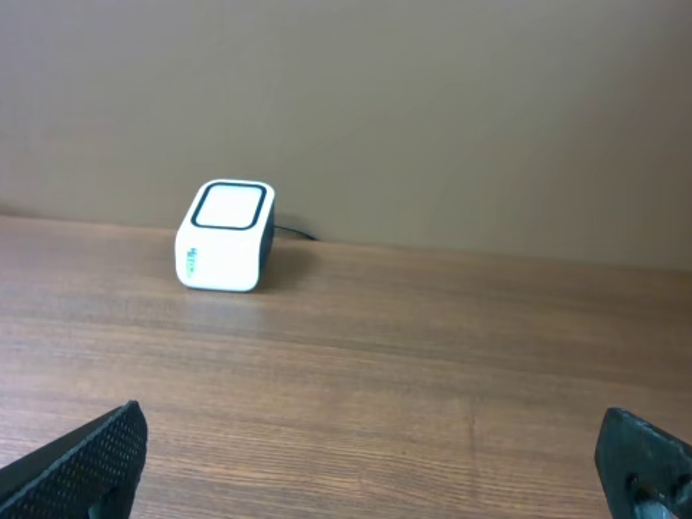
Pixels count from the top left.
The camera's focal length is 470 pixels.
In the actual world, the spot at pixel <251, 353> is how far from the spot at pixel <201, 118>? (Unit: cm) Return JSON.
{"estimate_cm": 33.0}

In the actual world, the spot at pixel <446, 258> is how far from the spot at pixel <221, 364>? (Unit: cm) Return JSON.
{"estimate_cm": 32.8}

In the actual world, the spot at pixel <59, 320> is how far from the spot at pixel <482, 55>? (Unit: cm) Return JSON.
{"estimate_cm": 52.1}

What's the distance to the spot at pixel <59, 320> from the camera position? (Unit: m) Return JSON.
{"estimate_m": 0.454}

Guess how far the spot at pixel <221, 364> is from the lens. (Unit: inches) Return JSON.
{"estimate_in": 15.9}

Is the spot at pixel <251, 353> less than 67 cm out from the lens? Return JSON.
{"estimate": true}

